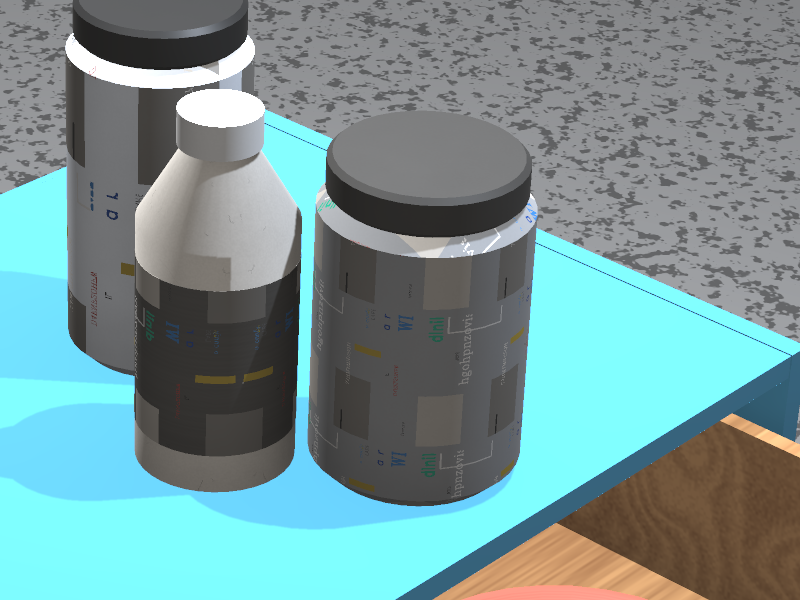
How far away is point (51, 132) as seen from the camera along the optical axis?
2.67m

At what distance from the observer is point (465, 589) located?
4.057 feet

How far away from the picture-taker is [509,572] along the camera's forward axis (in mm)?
1249

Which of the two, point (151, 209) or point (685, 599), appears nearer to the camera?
point (151, 209)

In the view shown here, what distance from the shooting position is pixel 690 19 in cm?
293.8

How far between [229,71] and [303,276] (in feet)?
0.48

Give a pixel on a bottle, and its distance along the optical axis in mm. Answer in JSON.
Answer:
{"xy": [216, 304], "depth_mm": 1044}

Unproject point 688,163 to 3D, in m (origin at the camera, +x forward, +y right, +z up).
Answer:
(2.668, 0.251, 0.119)

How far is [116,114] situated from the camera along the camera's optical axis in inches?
42.94

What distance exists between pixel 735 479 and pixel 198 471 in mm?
240

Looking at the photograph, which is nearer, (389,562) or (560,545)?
(389,562)

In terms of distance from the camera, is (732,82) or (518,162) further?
(732,82)

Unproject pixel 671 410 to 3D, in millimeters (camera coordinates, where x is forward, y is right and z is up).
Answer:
(1144, 101, -41)

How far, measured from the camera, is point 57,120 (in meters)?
2.69

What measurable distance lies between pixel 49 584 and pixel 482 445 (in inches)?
6.24

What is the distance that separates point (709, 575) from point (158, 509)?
0.878 feet

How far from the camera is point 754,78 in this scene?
2.83 metres

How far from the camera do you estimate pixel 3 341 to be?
3.827 feet
